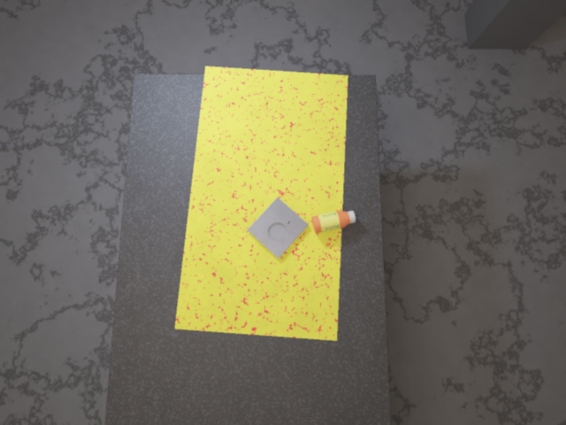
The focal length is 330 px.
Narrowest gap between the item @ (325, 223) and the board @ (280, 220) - 10 millimetres
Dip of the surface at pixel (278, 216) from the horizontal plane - 0 deg
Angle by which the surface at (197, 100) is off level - 1 deg
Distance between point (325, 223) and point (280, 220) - 114 millimetres
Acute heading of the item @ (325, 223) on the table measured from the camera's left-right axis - 12 deg
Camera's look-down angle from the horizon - 81 deg
